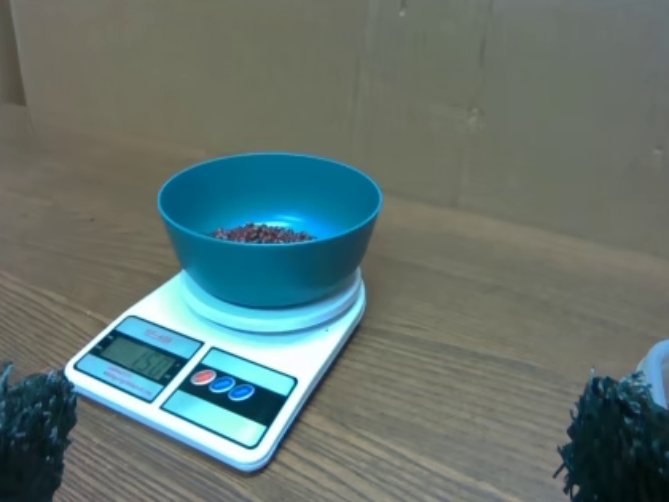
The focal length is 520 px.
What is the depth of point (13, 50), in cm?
96.3
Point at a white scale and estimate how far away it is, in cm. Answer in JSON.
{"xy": [203, 365], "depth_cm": 33.8}
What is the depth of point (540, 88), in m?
0.554
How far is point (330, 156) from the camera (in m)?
0.697
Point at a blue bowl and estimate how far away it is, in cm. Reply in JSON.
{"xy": [306, 193], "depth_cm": 46.6}
